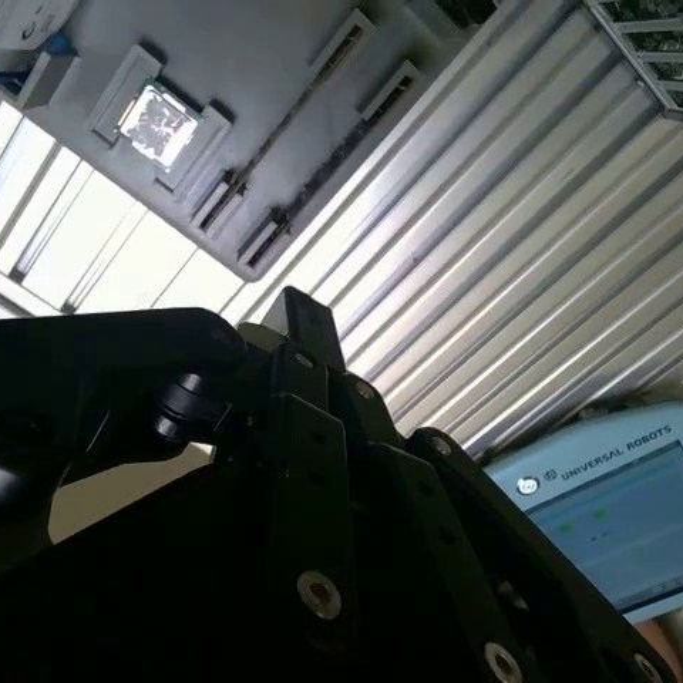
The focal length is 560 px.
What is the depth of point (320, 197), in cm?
33.6
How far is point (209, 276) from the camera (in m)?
0.374
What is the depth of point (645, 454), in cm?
39.8
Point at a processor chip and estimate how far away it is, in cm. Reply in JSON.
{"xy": [160, 124], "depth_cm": 31.0}
